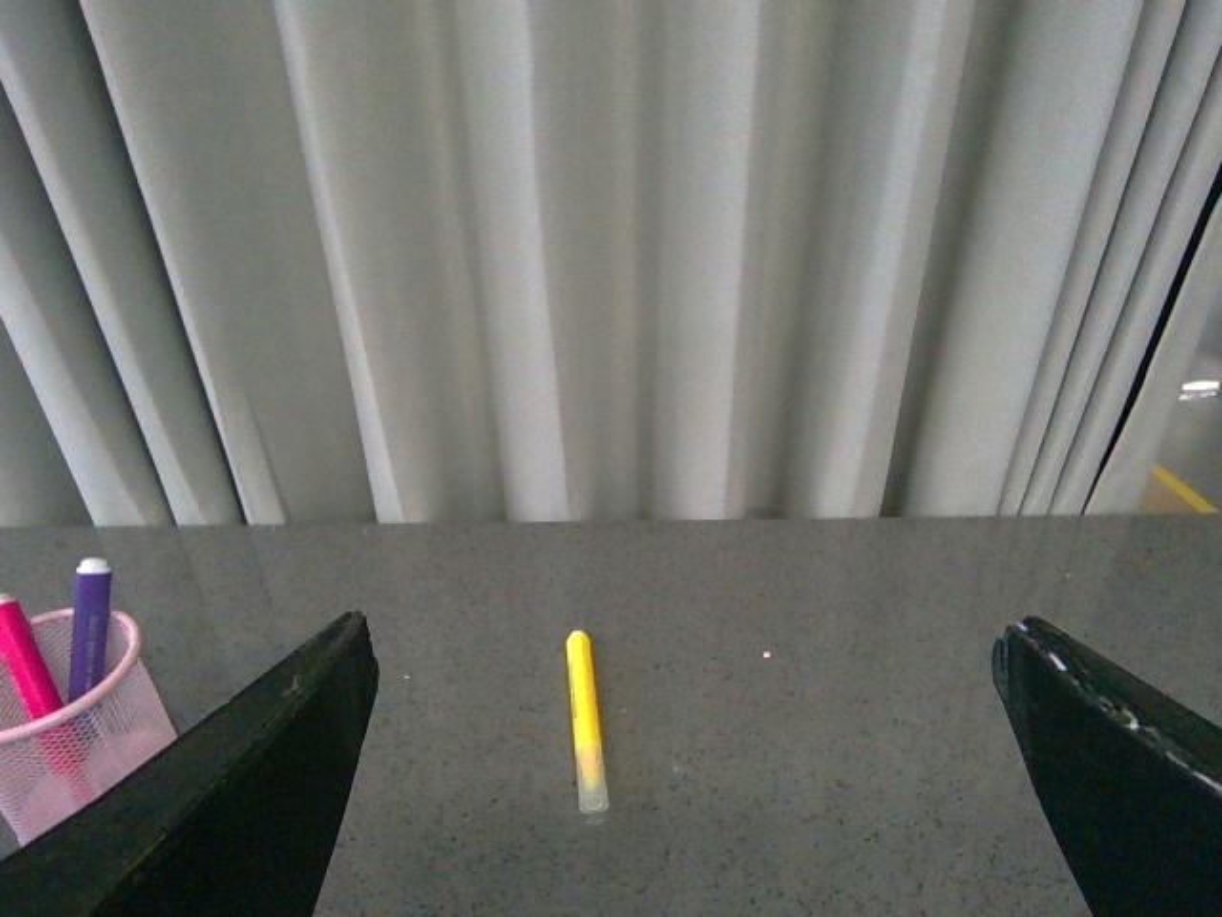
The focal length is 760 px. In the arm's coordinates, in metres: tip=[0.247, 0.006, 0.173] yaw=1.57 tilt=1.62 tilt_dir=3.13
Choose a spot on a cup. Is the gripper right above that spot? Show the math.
Cup: pixel (75, 736)
Where the gripper would land: below the picture
Offset right in the picture ≈ -0.265 m
Offset up in the picture ≈ 0.179 m
Picture right, in the arm's axes = (cos(yaw), sin(yaw)) = (cos(1.57), sin(1.57)) = (0.001, 1.000)
Picture up, in the arm's axes = (-sin(yaw), cos(yaw)) = (-1.000, 0.001)
Move = offset right × picture right + offset up × picture up = -0.265 × (0.001, 1.000) + 0.179 × (-1.000, 0.001) = (-0.179, -0.265) m
Goal = tip + move = (0.247, 0.006) + (-0.179, -0.265) = (0.068, -0.259) m
Length of the move = √((-0.179)² + (-0.265)²) = 0.320 m
Lined up (within 0.02 m)? 0.320 ≥ 0.02, so no
